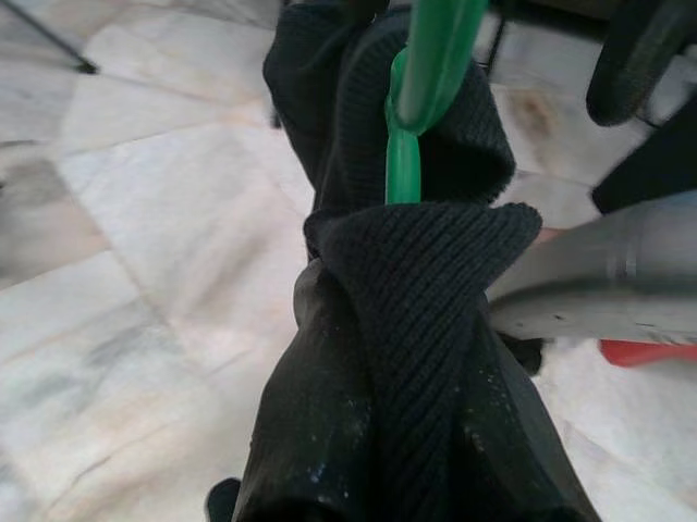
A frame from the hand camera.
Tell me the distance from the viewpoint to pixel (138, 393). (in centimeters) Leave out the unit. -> 67.0
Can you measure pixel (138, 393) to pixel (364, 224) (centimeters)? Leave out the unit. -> 72.1
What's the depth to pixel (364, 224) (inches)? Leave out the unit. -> 2.4
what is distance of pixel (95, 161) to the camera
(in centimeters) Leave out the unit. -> 82.7
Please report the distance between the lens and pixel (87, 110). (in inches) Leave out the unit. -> 34.0
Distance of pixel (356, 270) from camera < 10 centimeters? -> yes
